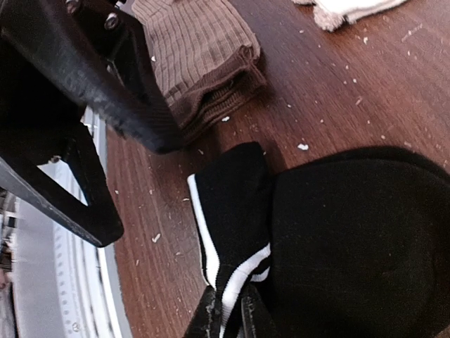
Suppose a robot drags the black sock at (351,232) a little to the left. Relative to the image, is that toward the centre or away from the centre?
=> Toward the centre
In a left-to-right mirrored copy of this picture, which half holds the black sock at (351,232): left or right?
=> Left
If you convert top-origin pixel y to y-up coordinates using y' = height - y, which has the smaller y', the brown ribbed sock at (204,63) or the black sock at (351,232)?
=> The black sock
